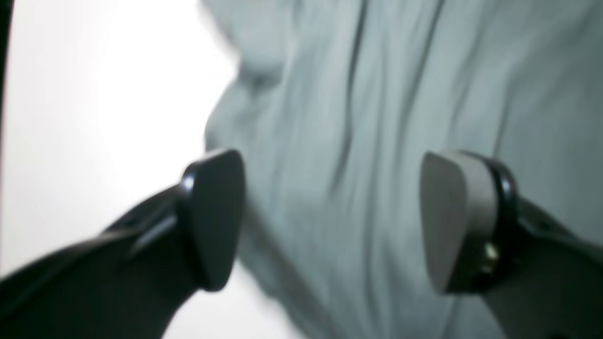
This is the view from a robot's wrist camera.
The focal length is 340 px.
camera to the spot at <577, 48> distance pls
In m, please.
I'd estimate 0.277 metres.
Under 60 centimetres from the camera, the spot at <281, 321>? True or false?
True
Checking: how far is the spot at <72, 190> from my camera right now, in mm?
Depth: 331 millimetres.
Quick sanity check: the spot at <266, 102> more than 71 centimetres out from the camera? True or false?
False
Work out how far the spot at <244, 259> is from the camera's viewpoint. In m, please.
Looks like 0.280 metres.
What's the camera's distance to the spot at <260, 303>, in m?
0.272 metres or so.
